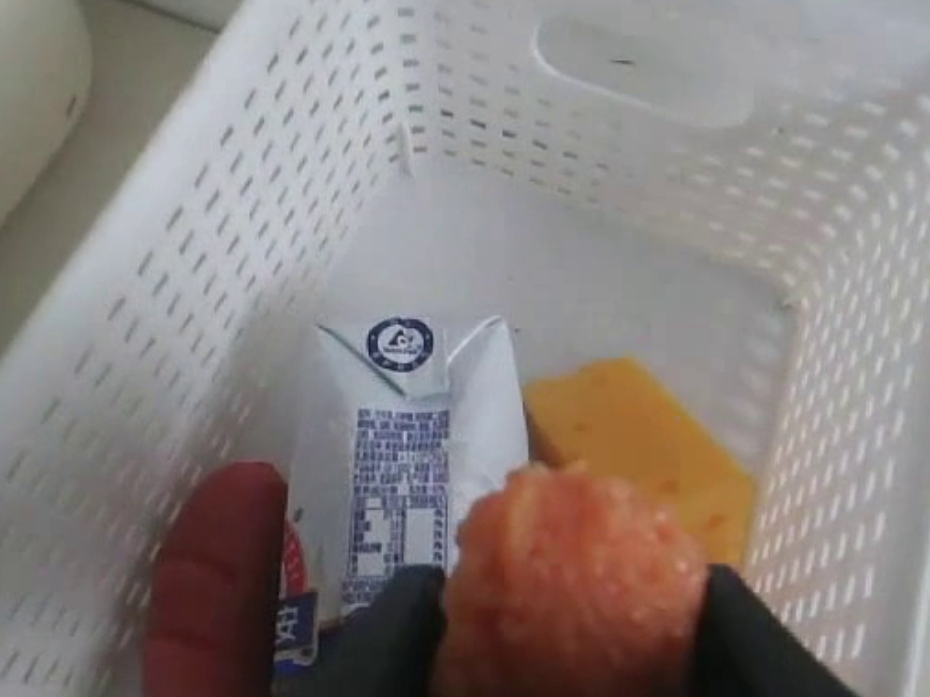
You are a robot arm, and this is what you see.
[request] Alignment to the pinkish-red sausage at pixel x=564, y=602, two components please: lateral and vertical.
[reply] 0.001 m to the left and 0.018 m up
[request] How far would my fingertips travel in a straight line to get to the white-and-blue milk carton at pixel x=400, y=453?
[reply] 0.069 m
